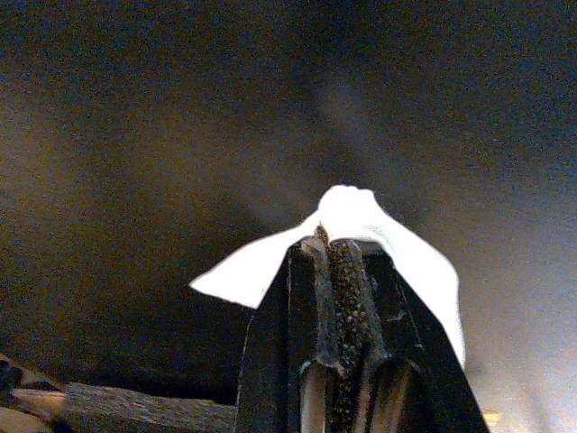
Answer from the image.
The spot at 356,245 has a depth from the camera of 8 cm.
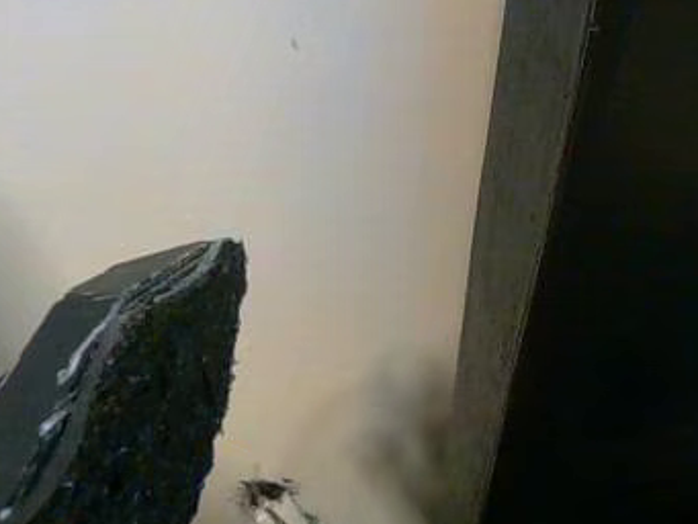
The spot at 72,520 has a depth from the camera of 7 cm.
